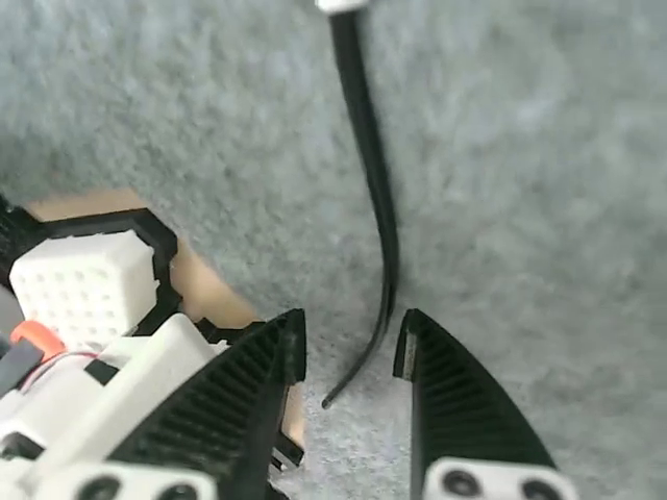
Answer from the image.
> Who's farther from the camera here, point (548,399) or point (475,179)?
Point (548,399), I'd say.
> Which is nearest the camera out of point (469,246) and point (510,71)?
Closer: point (510,71)
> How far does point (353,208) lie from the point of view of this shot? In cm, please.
12.4 centimeters.
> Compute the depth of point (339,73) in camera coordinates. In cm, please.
That's 10.4 centimeters.
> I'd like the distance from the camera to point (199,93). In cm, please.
Approximately 11.9 centimeters.
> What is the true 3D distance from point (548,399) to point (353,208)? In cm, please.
~8.0 centimeters
